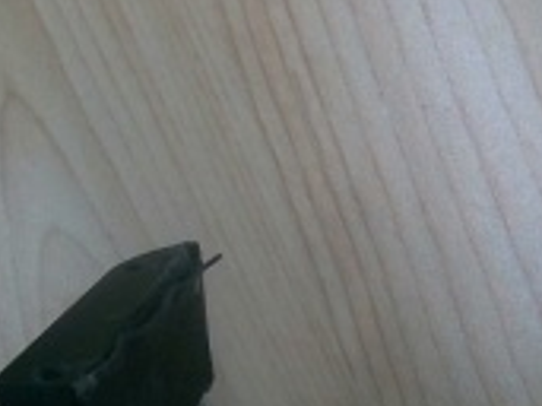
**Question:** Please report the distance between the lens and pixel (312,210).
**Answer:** 13.8 centimetres

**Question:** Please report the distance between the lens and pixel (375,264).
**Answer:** 13.3 centimetres

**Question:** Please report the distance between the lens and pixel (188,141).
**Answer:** 14.6 centimetres

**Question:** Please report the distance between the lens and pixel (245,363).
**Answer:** 13.4 centimetres

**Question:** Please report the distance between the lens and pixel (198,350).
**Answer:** 9.3 centimetres

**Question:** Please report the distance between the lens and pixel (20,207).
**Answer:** 15.0 centimetres

